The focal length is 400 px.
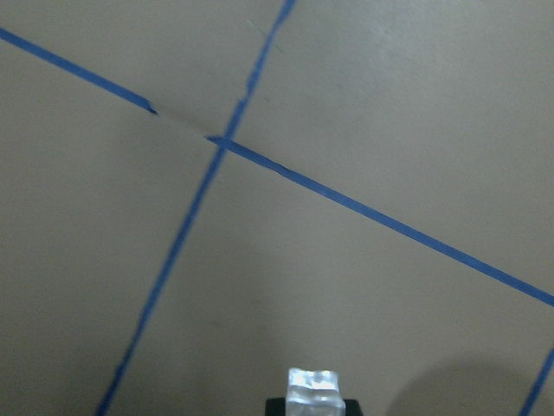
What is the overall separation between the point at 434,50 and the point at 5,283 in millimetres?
495

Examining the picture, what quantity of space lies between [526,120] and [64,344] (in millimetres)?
526

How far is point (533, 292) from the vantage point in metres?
0.415

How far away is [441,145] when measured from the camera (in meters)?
0.408

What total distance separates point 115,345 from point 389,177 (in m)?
0.329

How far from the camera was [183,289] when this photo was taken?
409 mm

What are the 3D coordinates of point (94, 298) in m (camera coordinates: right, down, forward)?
(-0.187, 0.094, 0.408)

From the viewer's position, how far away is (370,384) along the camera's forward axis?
41.6 centimetres

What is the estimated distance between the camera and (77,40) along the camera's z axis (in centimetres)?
39.8

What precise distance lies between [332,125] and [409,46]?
0.364 ft

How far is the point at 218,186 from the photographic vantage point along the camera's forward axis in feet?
1.331

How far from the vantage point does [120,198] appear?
0.404m

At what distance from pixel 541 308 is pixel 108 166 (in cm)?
46.8

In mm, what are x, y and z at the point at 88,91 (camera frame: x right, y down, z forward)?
(-189, -115, 400)

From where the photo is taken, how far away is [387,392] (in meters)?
0.417

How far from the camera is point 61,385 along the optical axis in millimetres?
412

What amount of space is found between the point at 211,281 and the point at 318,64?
0.804 feet

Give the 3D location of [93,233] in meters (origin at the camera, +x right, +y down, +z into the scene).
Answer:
(-0.187, 0.027, 0.405)
